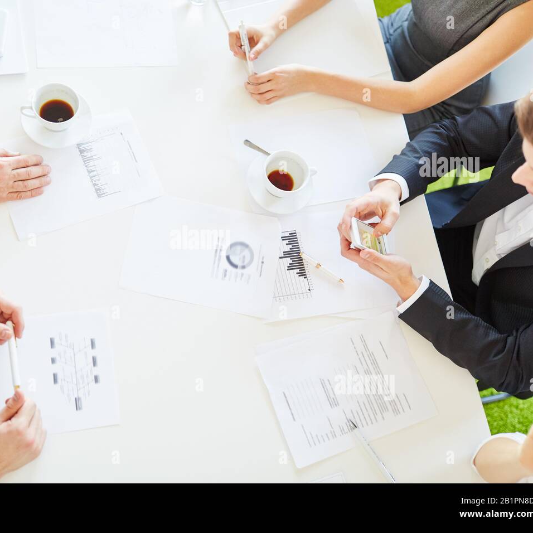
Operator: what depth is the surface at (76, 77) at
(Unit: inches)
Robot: Approximately 55.6 in.
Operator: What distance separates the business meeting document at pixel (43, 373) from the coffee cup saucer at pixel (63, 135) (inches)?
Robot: Approximately 16.7 in.
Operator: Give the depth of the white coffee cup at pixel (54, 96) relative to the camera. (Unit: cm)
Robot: Approximately 134.8 cm.
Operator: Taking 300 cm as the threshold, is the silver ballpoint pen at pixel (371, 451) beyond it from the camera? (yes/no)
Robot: No.
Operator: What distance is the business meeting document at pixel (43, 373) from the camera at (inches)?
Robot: Approximately 48.8 in.
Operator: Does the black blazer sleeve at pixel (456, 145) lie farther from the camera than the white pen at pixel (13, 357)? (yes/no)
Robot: Yes.
